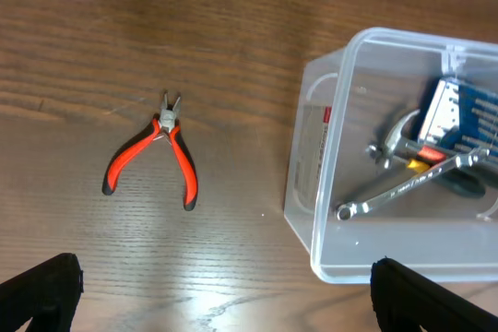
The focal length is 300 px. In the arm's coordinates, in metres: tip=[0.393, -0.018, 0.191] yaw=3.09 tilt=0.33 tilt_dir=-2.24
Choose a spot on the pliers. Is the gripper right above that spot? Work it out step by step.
Pliers: at (168, 120)
Going straight down, the gripper lands at: (186, 164)
Offset right in the image ≈ -0.016 m
Offset up in the image ≈ 0.041 m
Image right, in the arm's axes = (cos(yaw), sin(yaw)) = (cos(3.09), sin(3.09)) = (-0.999, 0.052)
Image up, in the arm's axes = (-sin(yaw), cos(yaw)) = (-0.052, -0.999)
Move = offset right * image right + offset up * image up = -0.016 * (-0.999, 0.052) + 0.041 * (-0.052, -0.999) = (0.014, -0.042) m
Goal = tip + move = (0.393, -0.018) + (0.014, -0.042) = (0.407, -0.060) m
Distance to move = sqrt(0.014^2 + (-0.042)^2) = 0.044 m
Lined up (within 0.02 m)? 0.044 >= 0.02, so no
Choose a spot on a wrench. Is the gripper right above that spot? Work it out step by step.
Wrench: at (400, 188)
Going straight down, the gripper lands at: (186, 164)
Offset right in the image ≈ 0.223 m
Offset up in the image ≈ -0.028 m
Image right, in the arm's axes = (cos(yaw), sin(yaw)) = (cos(3.09), sin(3.09)) = (-0.999, 0.052)
Image up, in the arm's axes = (-sin(yaw), cos(yaw)) = (-0.052, -0.999)
Move = offset right * image right + offset up * image up = 0.223 * (-0.999, 0.052) + (-0.028) * (-0.052, -0.999) = (-0.221, 0.040) m
Goal = tip + move = (0.393, -0.018) + (-0.221, 0.040) = (0.172, 0.022) m
Distance to move = sqrt((-0.221)^2 + 0.040^2) = 0.225 m
Lined up (within 0.02 m)? 0.225 >= 0.02, so no
